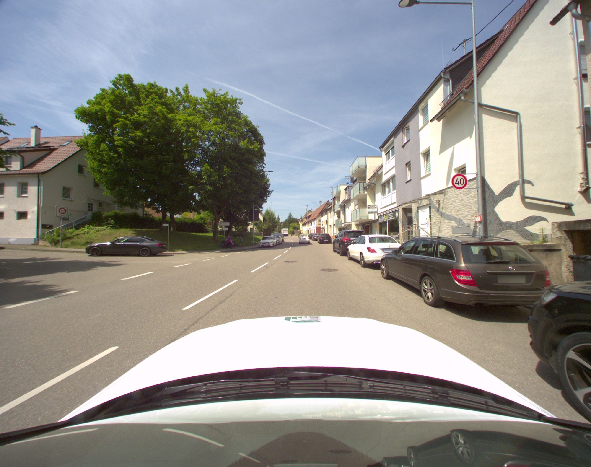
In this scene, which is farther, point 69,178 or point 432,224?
point 69,178

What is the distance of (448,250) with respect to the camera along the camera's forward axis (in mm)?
4214

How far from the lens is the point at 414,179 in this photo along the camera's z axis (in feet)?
44.0

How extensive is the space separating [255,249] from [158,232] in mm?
11313

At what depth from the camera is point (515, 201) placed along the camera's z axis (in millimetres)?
8404

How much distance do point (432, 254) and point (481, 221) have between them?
518cm

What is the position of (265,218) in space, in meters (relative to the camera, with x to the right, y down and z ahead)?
(-9.03, -3.66, 59.41)

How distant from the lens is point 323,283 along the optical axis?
699 centimetres

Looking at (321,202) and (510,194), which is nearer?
(510,194)

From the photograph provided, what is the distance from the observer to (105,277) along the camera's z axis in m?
8.65

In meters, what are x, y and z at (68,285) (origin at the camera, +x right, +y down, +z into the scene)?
(-7.52, 1.72, 7.21)

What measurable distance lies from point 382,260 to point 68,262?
16521 mm

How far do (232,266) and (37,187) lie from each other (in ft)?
75.5

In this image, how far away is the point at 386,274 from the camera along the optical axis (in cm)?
725

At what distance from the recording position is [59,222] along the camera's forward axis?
70.1ft

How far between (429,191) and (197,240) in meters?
23.7

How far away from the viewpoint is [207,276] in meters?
8.25

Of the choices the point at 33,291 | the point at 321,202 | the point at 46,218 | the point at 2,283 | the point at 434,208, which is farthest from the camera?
the point at 321,202

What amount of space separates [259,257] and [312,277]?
815cm

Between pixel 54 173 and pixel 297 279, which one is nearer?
pixel 297 279

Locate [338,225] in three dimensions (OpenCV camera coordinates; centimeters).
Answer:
(643, -108, 3615)

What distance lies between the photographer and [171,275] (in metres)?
8.50

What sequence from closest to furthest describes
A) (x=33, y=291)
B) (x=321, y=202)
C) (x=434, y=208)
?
(x=33, y=291)
(x=434, y=208)
(x=321, y=202)
